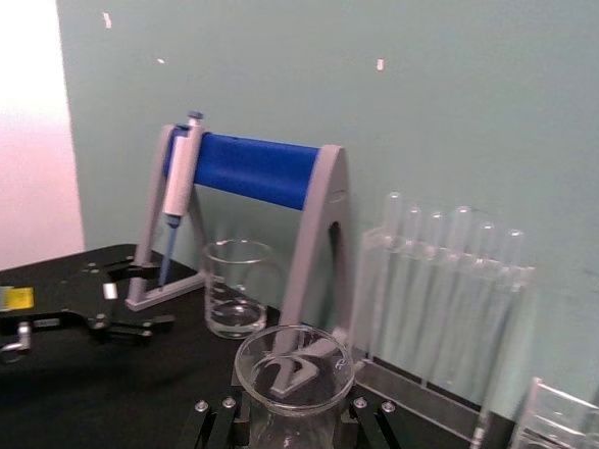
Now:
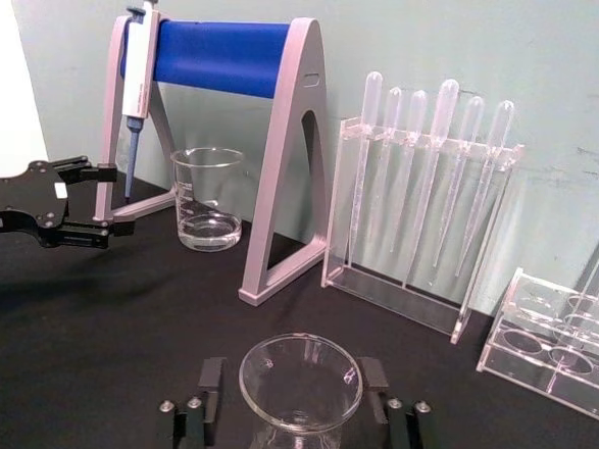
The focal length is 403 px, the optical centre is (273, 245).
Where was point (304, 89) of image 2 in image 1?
[331, 203]
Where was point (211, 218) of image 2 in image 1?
[238, 305]
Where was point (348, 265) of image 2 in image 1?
[369, 360]
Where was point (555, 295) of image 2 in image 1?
[574, 408]
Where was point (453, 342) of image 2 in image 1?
[473, 448]
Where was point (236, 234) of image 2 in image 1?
[261, 321]
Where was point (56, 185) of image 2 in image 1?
[106, 285]
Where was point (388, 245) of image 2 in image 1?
[407, 342]
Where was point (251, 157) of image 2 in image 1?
[278, 250]
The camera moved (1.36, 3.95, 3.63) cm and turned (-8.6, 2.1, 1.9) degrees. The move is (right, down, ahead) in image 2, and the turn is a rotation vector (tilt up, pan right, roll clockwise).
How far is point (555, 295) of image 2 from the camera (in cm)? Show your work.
In image 1: (574, 408)
Lens distortion: small
Without the rotation = (574, 408) rotated by (8.6, -2.1, -1.9) degrees = (543, 329)
Disparity in y = 329 - 295 = 34 px
Pixels from centre = 329 - 245 = 84 px
Depth = (focal length * move down - pixels from centre * move ahead) / disparity = (403 * 3.95 - 84 * 3.63) / 34 = (1591.85 - 304.92) / 34 = 1286.93 / 34 = 37.9 cm
